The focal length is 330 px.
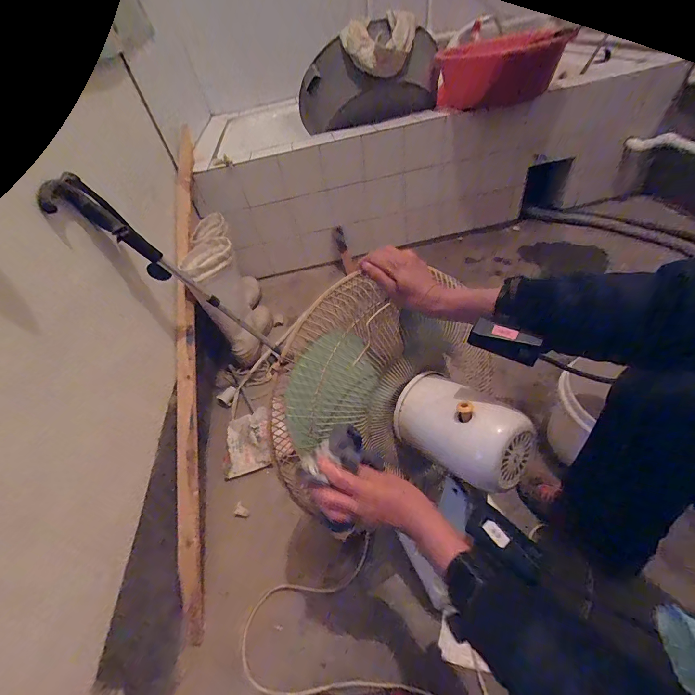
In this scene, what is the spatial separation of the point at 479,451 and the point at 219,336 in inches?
36.11

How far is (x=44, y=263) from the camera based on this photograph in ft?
1.75

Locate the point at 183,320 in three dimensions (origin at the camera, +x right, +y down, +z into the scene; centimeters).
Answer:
(-44.1, -7.2, 89.3)

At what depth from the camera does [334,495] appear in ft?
1.27

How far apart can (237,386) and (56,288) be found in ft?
1.88

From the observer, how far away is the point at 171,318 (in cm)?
87.7

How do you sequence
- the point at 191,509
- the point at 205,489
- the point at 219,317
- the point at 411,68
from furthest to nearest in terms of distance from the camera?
the point at 411,68, the point at 219,317, the point at 205,489, the point at 191,509

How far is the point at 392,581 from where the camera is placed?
26.16 inches

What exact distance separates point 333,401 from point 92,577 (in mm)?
454

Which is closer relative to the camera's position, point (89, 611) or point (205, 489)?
point (89, 611)

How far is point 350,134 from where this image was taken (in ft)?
3.81

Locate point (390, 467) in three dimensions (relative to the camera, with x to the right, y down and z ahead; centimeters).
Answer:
(6.4, 17.7, 49.2)

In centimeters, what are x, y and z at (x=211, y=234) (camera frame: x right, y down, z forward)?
(-42.1, -35.1, 103.1)

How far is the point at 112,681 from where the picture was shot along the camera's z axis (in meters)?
0.49

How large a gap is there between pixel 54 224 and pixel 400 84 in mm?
1024

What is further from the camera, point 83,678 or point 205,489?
point 205,489

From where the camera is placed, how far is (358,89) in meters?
1.22

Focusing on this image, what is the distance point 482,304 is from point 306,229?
111.0 cm

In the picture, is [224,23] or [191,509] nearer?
[191,509]

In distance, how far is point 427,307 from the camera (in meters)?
0.41

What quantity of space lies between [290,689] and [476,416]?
0.60 metres

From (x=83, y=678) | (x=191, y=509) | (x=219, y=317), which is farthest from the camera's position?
(x=219, y=317)

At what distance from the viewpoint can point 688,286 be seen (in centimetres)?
27.9
